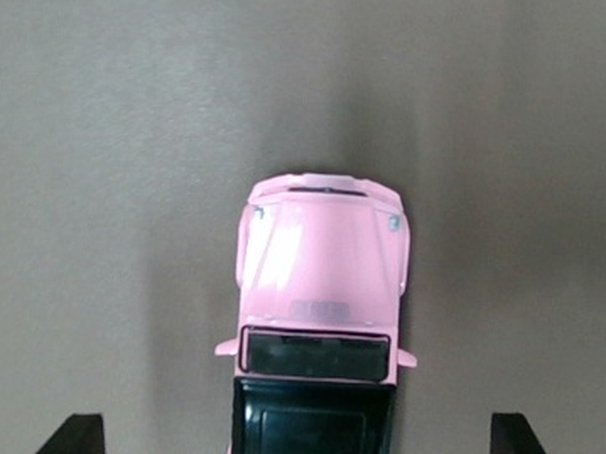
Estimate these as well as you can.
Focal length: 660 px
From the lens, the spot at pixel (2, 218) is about 21 cm away.
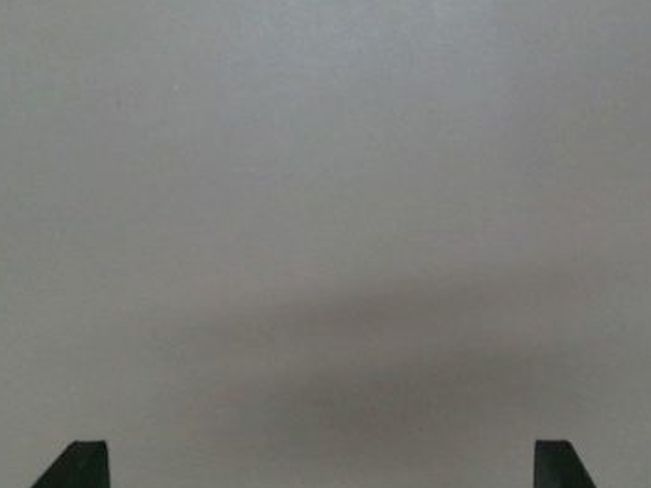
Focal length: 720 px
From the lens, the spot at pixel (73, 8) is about 58 cm away.
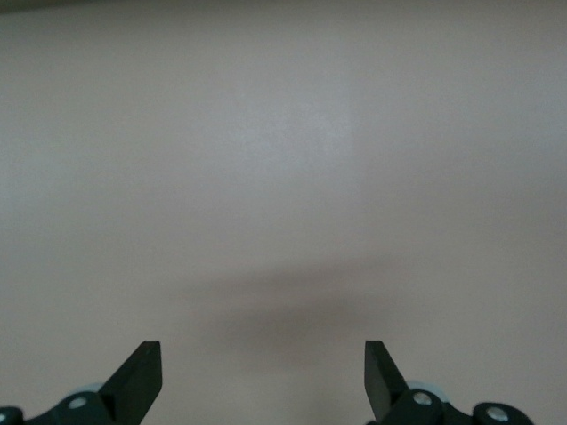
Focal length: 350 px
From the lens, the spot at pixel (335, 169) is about 59 cm away.
